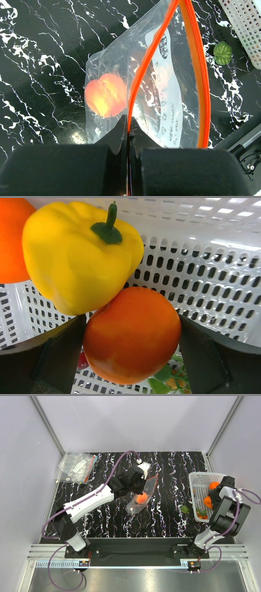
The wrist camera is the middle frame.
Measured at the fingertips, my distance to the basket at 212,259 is 90 mm.
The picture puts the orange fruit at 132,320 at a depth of 111 mm.
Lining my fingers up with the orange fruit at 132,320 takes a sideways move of 2 mm to the right.
